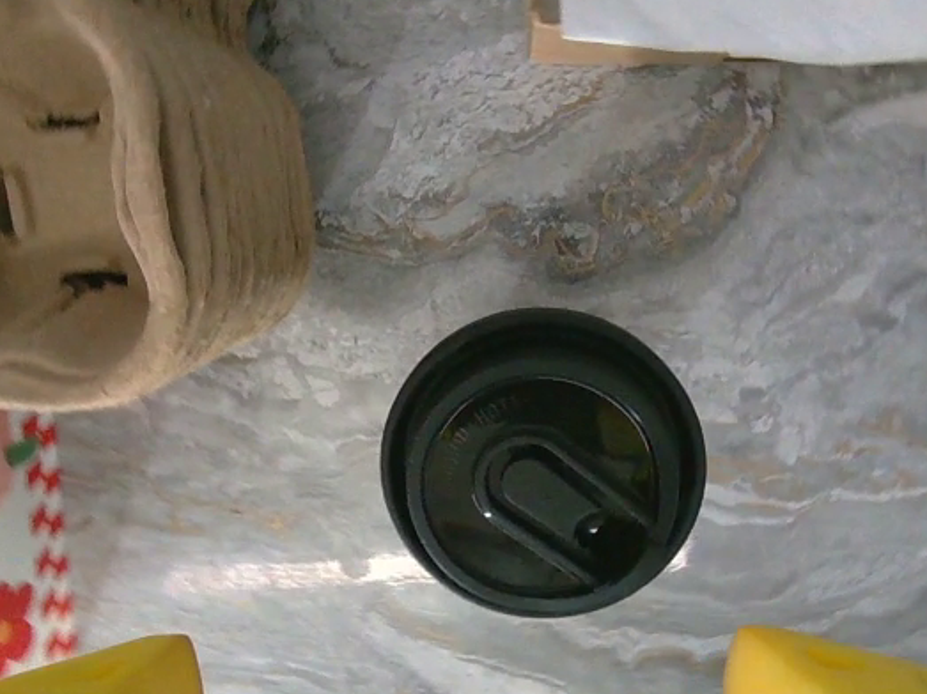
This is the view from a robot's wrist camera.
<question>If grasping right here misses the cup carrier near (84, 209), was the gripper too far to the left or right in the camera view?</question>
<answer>right</answer>
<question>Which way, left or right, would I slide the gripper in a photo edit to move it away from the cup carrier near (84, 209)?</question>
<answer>right</answer>
